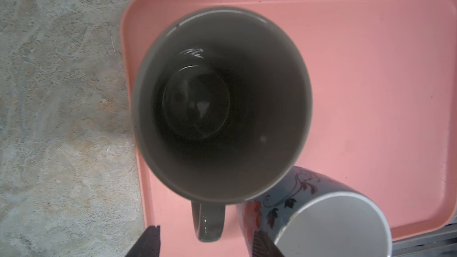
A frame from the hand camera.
Input: In image space from the wrist cam, does the gripper go up or down toward the pink rectangular tray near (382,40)?
Output: Camera frame says up.
Input: how far left or right do the fingers have to go to be in line with the pink rectangular tray
A rough figure will do.
Output: 8 inches to the right to line up with the pink rectangular tray.
Input: What about the tall dark grey mug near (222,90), within 9 inches of the jaw tips?
Output: Yes
